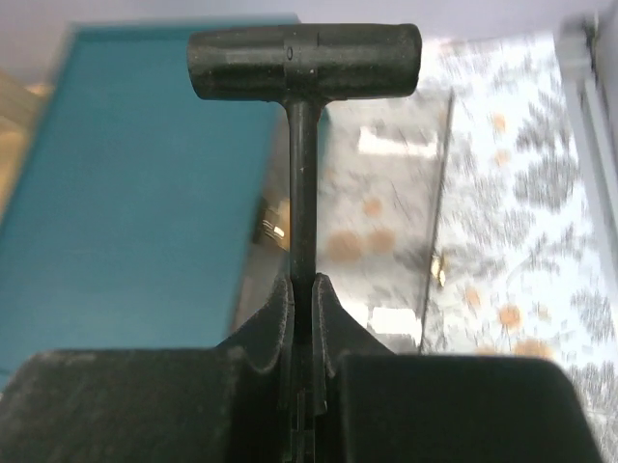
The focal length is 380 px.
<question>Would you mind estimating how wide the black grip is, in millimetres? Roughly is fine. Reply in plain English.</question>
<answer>Edge to edge, the black grip spans 23 mm.</answer>
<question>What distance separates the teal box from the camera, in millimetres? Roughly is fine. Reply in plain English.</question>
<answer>By my estimate, the teal box is 287 mm from the camera.</answer>
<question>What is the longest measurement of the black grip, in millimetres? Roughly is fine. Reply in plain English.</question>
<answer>The longest visible dimension of the black grip is 73 mm.</answer>
